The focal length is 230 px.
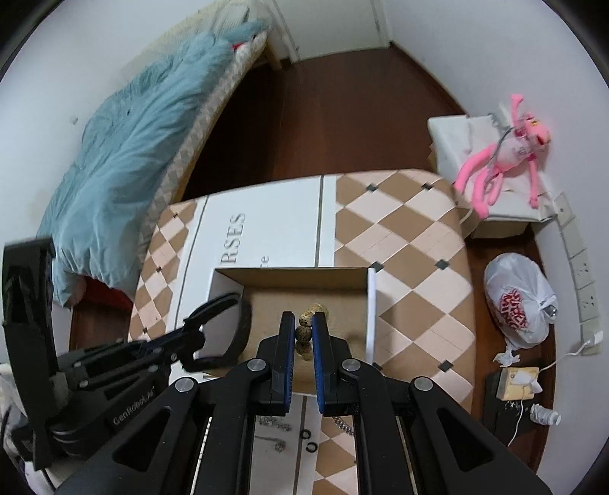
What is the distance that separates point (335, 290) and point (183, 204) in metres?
0.369

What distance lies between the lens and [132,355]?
13.6cm

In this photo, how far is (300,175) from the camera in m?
0.972

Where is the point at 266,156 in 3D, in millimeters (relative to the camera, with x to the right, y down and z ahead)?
(-184, -513, 1093)

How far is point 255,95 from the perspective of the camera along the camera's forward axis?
4.823ft

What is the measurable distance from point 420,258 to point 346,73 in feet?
5.557

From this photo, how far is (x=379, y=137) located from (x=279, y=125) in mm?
579

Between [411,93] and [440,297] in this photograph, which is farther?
[411,93]

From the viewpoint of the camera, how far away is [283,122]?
3.903 ft

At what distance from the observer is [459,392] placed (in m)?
0.187

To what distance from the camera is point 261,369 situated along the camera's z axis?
75mm

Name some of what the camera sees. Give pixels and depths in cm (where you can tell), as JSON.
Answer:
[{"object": "pink plush toy", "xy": [506, 152]}, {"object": "teal blanket", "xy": [133, 152], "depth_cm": 43.6}, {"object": "plastic bag", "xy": [518, 301]}, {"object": "box", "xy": [371, 316], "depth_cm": 18.9}, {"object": "wooden bead bracelet", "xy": [306, 329]}]

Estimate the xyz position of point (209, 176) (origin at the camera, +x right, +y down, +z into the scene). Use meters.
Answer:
(-0.513, -0.457, 1.170)

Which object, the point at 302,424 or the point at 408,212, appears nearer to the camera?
the point at 302,424

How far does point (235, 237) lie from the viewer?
1.180 ft

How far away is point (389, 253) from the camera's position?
27.7 cm

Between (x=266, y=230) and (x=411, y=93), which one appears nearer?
(x=266, y=230)

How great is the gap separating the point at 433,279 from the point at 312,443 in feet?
0.790
